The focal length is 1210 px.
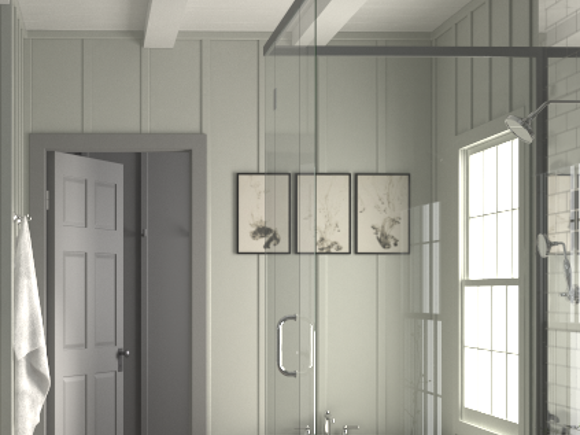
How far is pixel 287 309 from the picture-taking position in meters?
4.63

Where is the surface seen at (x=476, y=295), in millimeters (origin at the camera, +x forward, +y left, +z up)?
(4146, -611, -263)

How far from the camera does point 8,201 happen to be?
5.73 meters

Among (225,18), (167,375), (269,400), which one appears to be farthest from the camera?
(167,375)

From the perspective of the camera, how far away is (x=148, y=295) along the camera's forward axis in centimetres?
813

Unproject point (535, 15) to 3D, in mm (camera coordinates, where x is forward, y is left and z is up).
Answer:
(4233, -803, 664)

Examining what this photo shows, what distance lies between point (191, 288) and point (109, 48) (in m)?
1.44

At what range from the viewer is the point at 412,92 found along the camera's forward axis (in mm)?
4152

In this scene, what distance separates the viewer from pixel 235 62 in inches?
275

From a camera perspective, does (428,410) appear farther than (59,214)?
No

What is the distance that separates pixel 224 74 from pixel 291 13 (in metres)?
2.42

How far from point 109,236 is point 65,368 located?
94 centimetres

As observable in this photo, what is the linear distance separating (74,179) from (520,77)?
3.48 meters

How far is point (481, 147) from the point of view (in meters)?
4.18

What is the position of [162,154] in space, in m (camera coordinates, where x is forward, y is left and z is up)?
(8.20, 0.86, 0.43)

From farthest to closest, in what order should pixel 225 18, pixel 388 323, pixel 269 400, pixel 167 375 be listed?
pixel 167 375 > pixel 225 18 > pixel 269 400 > pixel 388 323

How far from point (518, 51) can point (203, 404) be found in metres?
3.30

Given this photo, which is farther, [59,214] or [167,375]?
[167,375]

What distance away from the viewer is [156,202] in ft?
26.8

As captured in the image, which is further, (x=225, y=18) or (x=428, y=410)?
(x=225, y=18)

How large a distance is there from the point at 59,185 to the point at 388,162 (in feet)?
10.5

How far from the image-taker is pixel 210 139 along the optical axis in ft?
22.8

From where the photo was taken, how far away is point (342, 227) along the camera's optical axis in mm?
4086
